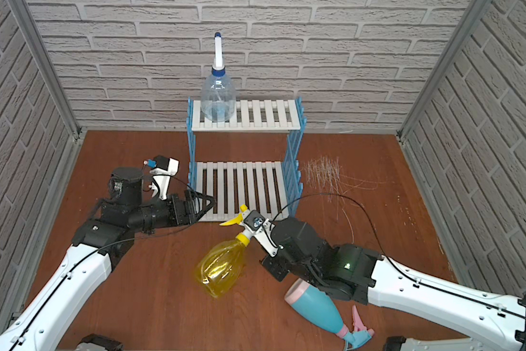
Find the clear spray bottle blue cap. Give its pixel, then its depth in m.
(218, 96), 0.888 m
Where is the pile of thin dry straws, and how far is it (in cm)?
(326, 171), 112.3 cm
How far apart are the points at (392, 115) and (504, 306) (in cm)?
88.5
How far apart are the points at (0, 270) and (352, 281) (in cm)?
83.2
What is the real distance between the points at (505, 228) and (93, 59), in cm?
118.5
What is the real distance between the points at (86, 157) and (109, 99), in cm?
20.8
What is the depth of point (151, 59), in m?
1.05
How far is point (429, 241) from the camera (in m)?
0.97
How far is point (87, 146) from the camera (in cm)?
119.1
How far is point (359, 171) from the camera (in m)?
1.13
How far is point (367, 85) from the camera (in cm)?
112.3
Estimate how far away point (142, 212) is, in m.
0.65
